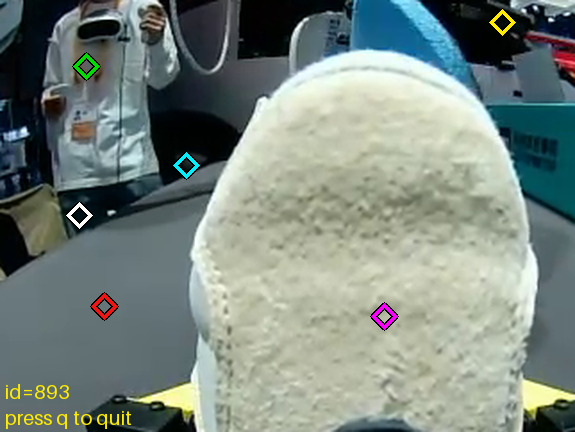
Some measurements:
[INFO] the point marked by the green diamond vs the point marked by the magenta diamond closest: The point marked by the magenta diamond.
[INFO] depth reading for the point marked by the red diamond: 25.1 centimeters.
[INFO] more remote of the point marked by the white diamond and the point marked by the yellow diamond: The point marked by the white diamond.
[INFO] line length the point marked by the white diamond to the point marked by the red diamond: 112.1 centimeters.
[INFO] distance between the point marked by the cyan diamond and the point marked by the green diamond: 159.4 centimeters.
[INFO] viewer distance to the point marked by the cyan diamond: 271.0 centimeters.
